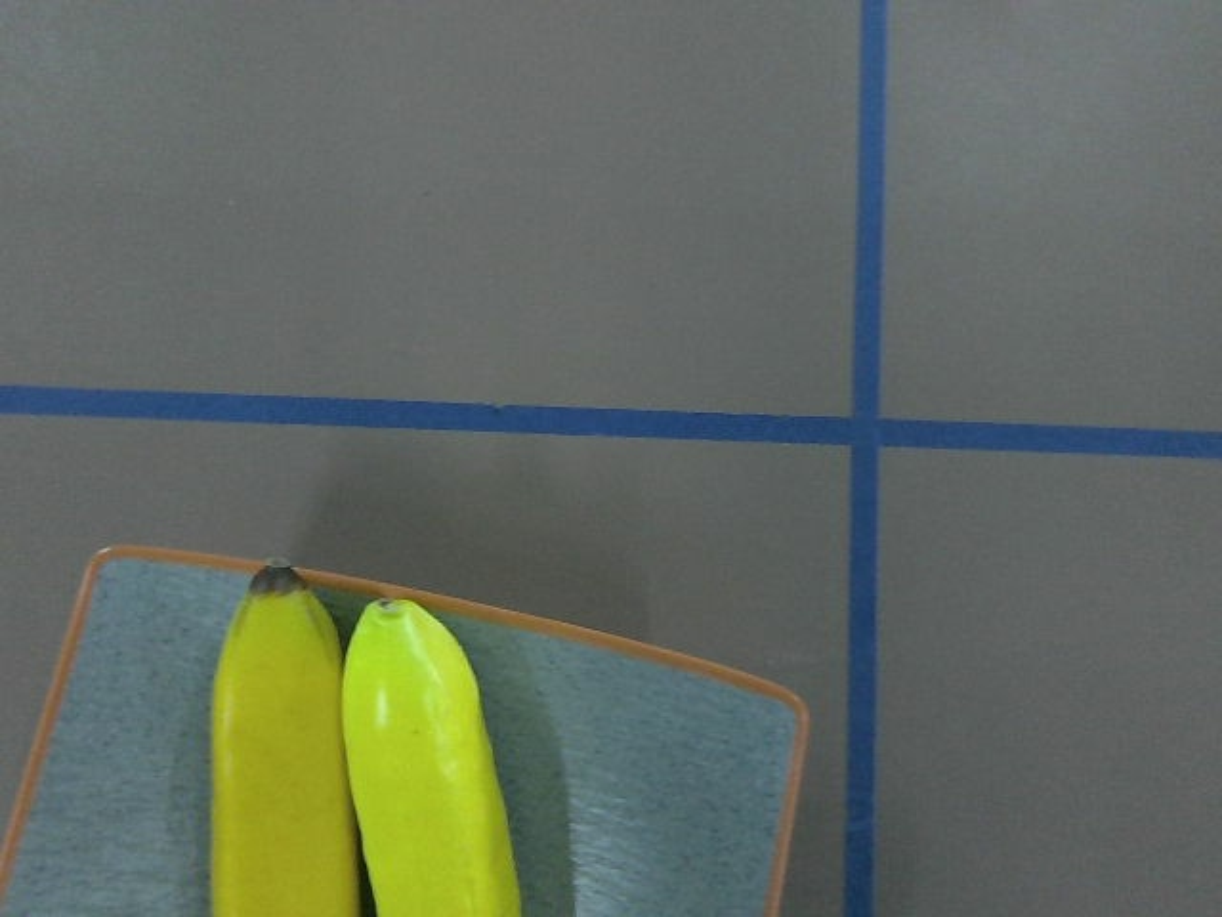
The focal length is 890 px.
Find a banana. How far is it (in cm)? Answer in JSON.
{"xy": [422, 772], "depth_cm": 23.8}
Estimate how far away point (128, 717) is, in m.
0.255
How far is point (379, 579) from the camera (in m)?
0.315
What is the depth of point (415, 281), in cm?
32.6
